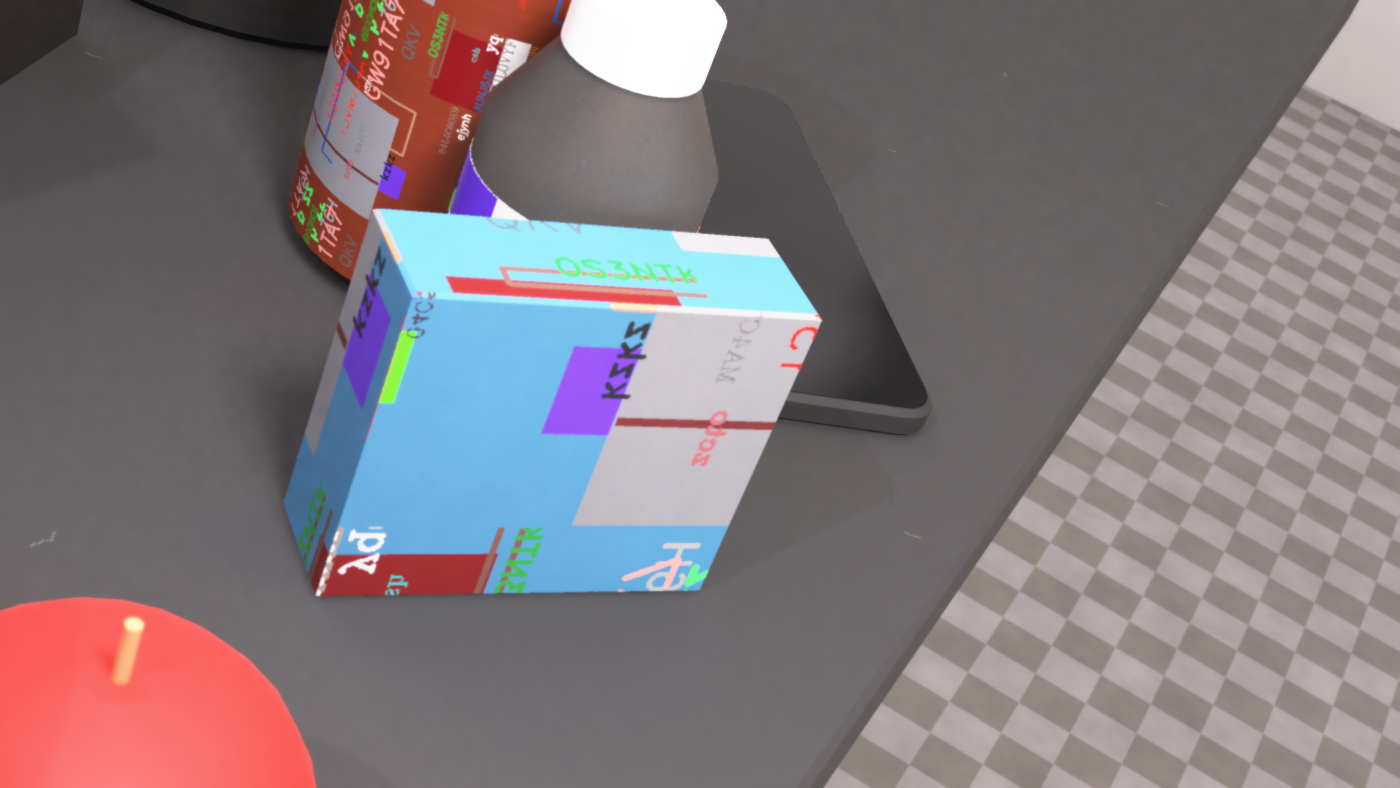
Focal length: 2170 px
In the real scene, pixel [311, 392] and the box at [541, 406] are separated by 3.2 inches, point to point.
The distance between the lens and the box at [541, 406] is 15.9 inches.
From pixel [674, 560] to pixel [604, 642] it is 1.0 inches.
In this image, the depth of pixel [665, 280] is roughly 16.0 inches.
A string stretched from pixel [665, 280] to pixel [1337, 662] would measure 72.1 inches.
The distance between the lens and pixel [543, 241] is 15.9 inches.
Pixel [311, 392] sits 18.3 inches from the camera.
